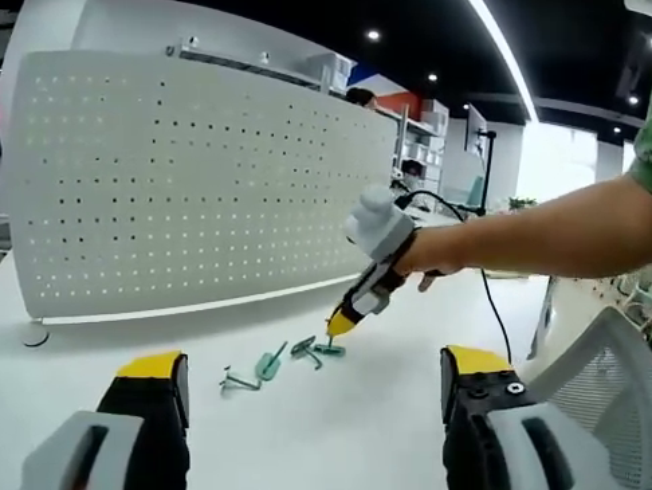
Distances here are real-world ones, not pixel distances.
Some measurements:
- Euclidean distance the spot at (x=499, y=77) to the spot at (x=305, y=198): 4767 millimeters
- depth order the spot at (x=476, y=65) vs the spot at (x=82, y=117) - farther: the spot at (x=476, y=65)
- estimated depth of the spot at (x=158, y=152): 306 millimeters
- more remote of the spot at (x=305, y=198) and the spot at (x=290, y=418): the spot at (x=305, y=198)
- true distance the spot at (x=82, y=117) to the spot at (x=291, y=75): 2569 millimeters
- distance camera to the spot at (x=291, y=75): 2339 millimeters
